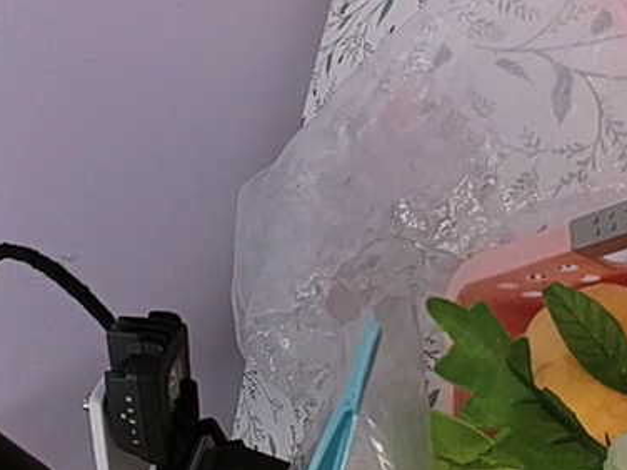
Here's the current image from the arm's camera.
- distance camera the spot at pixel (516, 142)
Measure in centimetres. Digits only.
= 32.6
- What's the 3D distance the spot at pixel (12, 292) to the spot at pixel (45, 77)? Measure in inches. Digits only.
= 8.8
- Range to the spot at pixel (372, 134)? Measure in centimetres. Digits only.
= 46.6
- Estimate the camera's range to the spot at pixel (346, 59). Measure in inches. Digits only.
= 21.5
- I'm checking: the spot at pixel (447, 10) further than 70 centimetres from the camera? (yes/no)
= No.
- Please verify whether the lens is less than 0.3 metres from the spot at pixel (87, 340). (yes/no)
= No.
